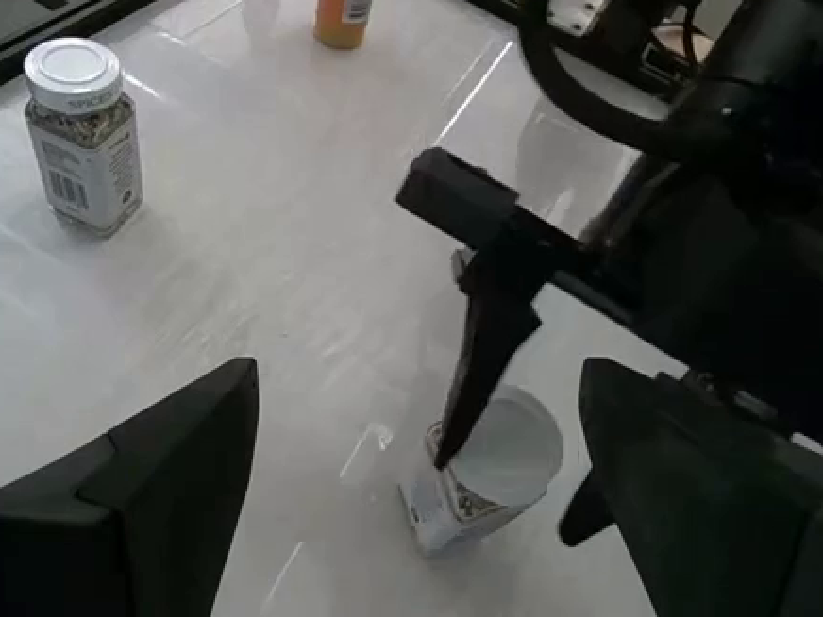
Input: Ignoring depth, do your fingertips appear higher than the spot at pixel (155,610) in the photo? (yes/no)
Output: yes
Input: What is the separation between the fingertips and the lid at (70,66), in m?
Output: 0.280 m
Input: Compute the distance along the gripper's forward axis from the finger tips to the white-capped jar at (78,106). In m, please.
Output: 0.214 m
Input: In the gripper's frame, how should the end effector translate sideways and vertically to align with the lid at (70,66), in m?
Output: 0.160 m left; 0.053 m up
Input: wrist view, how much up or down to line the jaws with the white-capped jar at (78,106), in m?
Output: 0.035 m up
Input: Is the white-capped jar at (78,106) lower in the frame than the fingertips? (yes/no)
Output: no
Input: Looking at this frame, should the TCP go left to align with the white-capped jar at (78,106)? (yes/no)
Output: yes
